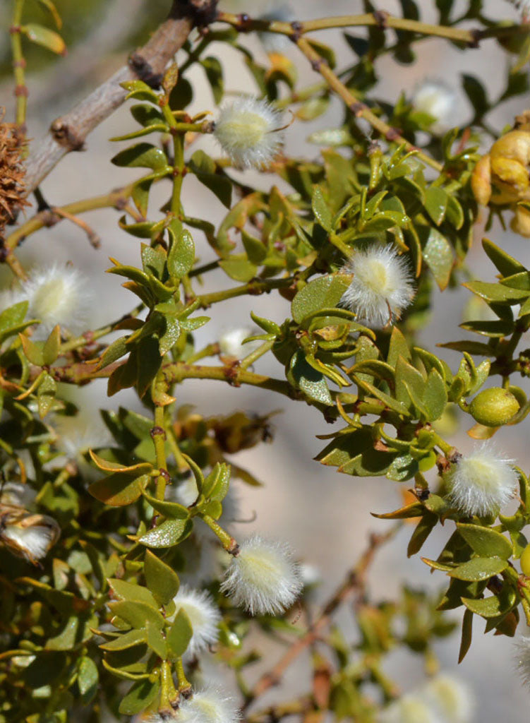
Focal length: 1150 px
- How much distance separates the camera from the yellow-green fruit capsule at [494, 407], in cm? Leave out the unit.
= 15.6
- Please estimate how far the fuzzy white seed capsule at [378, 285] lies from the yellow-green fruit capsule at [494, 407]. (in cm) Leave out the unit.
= 2.3
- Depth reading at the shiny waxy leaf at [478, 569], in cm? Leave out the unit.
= 14.7
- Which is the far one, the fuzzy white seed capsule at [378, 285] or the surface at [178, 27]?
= surface at [178, 27]
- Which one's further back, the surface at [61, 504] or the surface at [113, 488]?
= surface at [61, 504]
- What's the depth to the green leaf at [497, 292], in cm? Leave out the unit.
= 16.5
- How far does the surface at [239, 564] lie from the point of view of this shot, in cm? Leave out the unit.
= 15.7
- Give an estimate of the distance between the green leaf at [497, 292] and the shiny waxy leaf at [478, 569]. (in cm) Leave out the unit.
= 4.1
